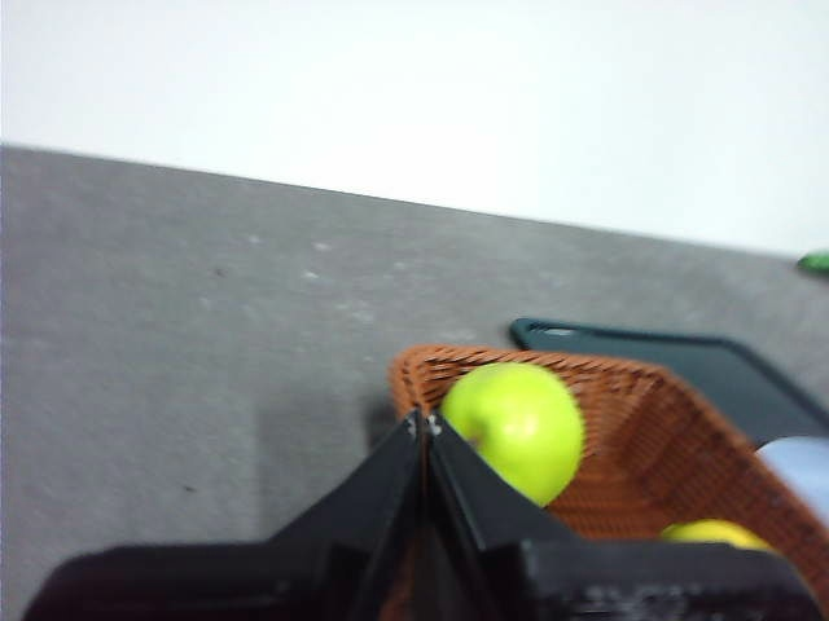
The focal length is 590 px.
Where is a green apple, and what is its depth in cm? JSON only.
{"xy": [517, 428], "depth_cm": 26.7}
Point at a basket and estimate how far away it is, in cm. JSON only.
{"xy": [648, 441], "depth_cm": 36.7}
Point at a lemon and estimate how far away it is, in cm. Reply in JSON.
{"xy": [715, 531], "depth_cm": 25.7}
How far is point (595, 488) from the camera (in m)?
0.344
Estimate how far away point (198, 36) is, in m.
0.647
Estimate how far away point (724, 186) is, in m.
0.938
